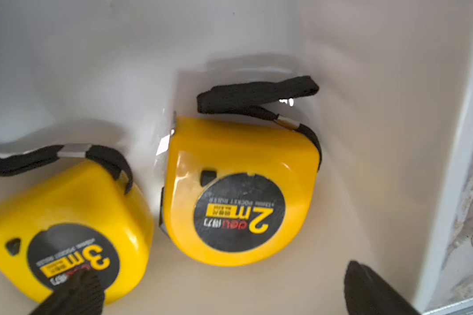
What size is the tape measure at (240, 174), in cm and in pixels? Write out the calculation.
True span ≈ 6.9 cm
Edges: (240, 84), (240, 264)
Apparent span = 264 - 84 = 180 px
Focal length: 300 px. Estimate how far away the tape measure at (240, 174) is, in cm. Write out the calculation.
Depth = focal length · true span / apparent span = 300 · 6.9 / 180 = 11.5 cm
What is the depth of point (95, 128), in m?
0.121
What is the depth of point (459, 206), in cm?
16.9
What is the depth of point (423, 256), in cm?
7.8
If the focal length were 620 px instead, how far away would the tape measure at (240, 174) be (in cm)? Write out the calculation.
Depth = focal length · true span / apparent span = 620 · 6.9 / 180 = 23.8 cm
